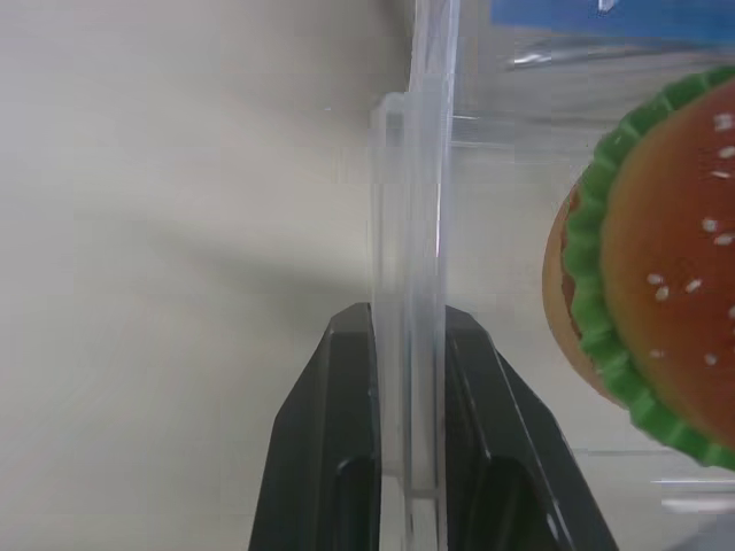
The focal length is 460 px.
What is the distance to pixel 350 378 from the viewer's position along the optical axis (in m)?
0.069

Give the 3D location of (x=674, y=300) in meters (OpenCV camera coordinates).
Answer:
(0.048, 0.004, 0.071)

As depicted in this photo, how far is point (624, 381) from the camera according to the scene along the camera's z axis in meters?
0.079

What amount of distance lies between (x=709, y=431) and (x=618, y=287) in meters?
0.026

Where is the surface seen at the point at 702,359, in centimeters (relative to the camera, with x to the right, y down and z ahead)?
(5.0, 1.2, 6.7)

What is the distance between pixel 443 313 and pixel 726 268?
4.3 centimetres

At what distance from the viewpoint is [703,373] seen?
0.067 meters

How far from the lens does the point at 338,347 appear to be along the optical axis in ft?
0.245

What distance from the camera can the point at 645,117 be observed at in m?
0.087

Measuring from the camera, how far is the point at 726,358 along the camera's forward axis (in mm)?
64

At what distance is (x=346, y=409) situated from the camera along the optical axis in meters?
0.064

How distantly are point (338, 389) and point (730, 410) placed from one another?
0.058 meters

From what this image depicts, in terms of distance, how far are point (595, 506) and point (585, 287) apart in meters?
0.040

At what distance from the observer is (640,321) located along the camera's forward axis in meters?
0.075

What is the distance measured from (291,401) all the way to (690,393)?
0.062 meters

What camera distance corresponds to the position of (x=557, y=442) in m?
0.063

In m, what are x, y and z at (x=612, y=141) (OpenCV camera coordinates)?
(0.048, -0.027, 0.089)
